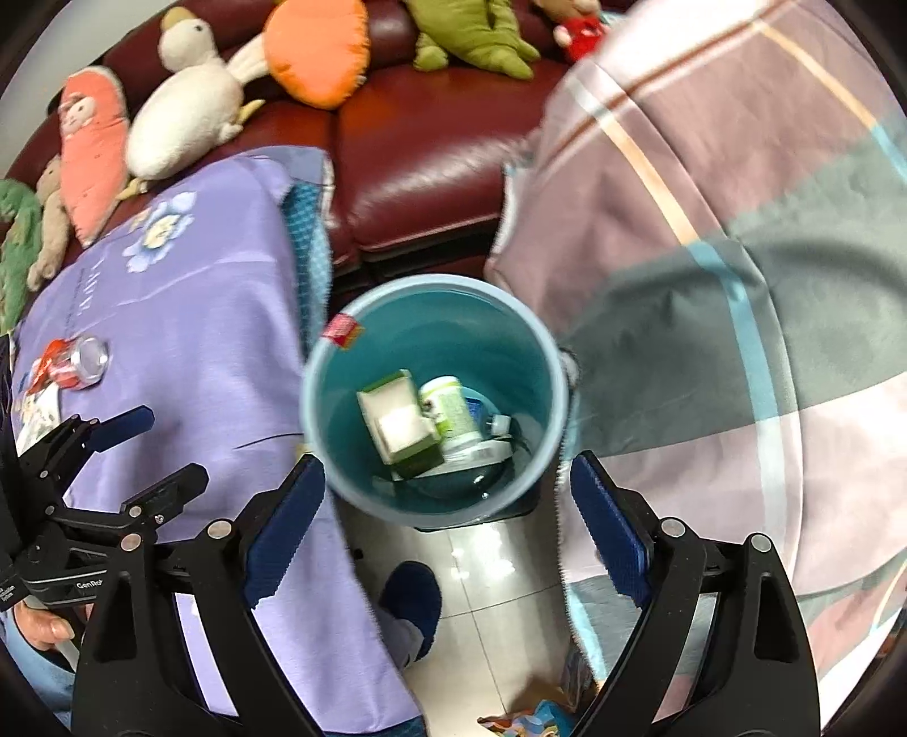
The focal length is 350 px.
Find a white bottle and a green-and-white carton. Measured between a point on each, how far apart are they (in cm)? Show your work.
White bottle: pixel (450, 411), depth ≈ 42.9 cm
Green-and-white carton: pixel (399, 423), depth ≈ 37.0 cm
Offset across the image ≈ 5.5 cm
Depth offset = 42.9 - 37.0 = 5.9 cm
Distance = sqrt(offset across the image^2 + depth offset^2) = sqrt(5.5^2 + 5.9^2) = 8.1 cm
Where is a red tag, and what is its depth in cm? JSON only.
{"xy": [340, 331], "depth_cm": 32.4}
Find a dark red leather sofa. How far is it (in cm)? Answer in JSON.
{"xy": [430, 164], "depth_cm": 43.8}
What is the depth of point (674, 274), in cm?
19.2
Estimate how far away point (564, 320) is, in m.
0.30
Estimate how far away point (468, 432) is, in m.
0.43
